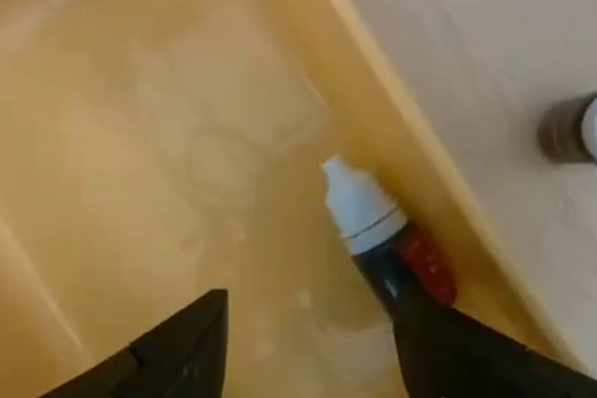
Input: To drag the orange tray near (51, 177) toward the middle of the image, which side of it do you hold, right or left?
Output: right
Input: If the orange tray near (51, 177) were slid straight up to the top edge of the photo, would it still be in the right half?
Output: no
